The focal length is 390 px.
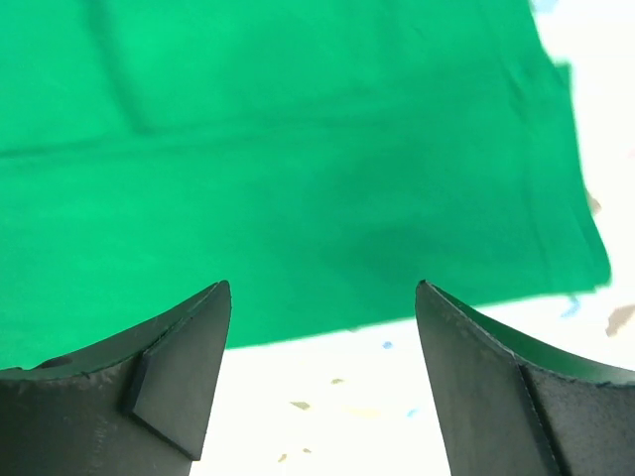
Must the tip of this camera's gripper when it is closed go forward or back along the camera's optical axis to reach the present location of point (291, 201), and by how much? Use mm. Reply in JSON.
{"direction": "forward", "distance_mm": 68}

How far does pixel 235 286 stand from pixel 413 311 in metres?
0.106

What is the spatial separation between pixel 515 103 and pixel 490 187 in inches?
1.63

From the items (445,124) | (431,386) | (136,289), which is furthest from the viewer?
(136,289)

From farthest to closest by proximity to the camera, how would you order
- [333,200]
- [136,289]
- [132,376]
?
[136,289] > [333,200] > [132,376]

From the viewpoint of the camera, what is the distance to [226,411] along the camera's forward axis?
267mm

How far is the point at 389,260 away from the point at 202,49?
15.0 cm

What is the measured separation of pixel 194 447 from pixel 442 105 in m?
0.177

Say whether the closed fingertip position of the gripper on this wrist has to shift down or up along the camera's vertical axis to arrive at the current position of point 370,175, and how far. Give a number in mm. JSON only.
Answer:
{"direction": "up", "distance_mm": 54}

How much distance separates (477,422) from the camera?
0.089m

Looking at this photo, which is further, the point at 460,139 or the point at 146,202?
the point at 146,202

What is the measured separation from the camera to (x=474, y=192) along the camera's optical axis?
0.200m

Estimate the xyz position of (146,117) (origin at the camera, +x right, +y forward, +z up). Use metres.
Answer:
(-0.100, 0.216, 0.071)

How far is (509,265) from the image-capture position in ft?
0.684

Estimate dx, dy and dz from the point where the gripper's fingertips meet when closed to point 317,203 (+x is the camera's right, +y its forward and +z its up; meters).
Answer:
(-0.003, 0.066, 0.040)

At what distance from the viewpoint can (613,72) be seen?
7.04 inches

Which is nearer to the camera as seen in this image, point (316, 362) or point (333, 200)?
point (333, 200)

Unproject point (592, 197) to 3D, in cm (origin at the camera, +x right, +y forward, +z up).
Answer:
(13.5, 19.5, 2.3)

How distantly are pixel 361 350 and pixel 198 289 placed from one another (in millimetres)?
107

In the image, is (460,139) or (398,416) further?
(398,416)

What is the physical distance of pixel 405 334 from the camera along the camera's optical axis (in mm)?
232

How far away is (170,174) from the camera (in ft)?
0.732

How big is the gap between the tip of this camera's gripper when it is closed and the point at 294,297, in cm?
8.6

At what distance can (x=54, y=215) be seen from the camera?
9.52 inches

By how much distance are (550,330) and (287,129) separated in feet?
0.602

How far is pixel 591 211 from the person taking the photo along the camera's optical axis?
19.7cm

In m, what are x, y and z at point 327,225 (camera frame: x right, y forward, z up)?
(0.001, 0.218, 0.010)
